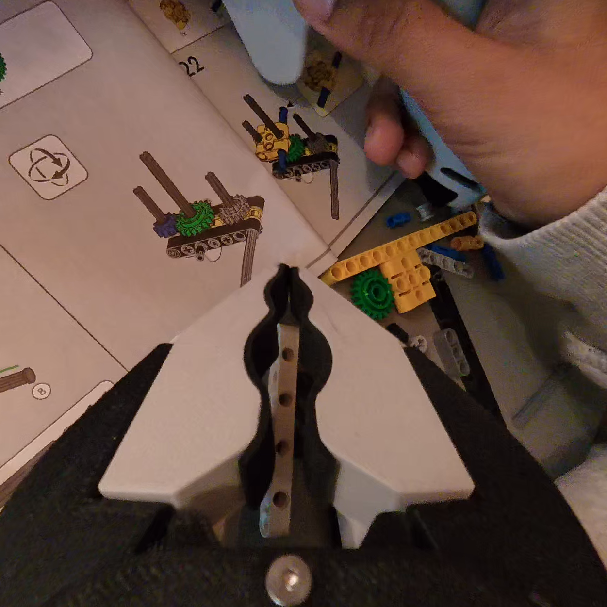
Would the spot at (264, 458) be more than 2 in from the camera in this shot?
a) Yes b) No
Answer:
a
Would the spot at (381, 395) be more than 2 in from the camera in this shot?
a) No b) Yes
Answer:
b
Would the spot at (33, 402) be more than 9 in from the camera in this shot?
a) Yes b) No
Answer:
b
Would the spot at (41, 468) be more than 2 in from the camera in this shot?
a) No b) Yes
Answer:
b
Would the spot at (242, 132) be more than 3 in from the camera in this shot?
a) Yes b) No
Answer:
a
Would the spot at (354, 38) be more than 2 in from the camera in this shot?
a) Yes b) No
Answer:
a
